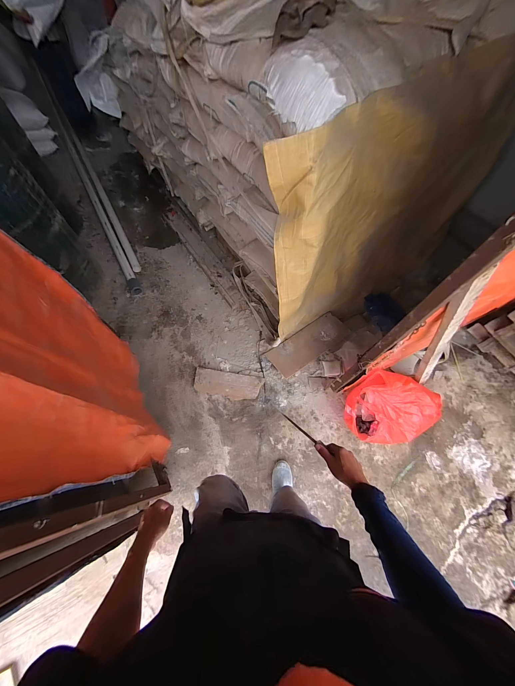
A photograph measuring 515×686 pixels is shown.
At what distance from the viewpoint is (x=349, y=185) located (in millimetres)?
808

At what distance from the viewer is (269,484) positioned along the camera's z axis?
1257 millimetres

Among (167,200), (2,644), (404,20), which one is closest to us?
(404,20)

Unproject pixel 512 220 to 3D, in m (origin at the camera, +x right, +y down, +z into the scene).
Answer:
(0.427, -0.206, 0.406)

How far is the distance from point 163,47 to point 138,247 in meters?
1.249

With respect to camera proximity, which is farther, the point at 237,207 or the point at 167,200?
the point at 167,200

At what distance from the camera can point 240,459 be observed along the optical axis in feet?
4.321

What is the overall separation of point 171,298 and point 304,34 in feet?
4.782

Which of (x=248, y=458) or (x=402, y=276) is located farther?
(x=402, y=276)

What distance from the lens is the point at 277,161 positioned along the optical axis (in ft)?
2.222

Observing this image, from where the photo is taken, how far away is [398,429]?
1.246 metres

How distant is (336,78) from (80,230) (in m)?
2.219

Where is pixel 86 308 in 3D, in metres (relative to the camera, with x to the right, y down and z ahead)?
(-0.791, -0.160, 1.123)

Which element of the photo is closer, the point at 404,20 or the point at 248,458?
the point at 404,20

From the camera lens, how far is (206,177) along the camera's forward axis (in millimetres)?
1452

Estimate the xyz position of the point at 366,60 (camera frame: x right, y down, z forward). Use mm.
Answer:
(276, -714, 613)

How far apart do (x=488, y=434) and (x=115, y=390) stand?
194.4cm

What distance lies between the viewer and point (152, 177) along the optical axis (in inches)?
87.42

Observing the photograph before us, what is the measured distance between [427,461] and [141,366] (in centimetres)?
173.9

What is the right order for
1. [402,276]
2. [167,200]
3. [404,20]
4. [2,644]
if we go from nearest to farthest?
1. [404,20]
2. [2,644]
3. [402,276]
4. [167,200]

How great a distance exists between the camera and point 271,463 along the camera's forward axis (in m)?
1.303

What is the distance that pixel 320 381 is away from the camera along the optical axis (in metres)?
1.498

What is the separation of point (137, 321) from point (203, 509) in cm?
138.3
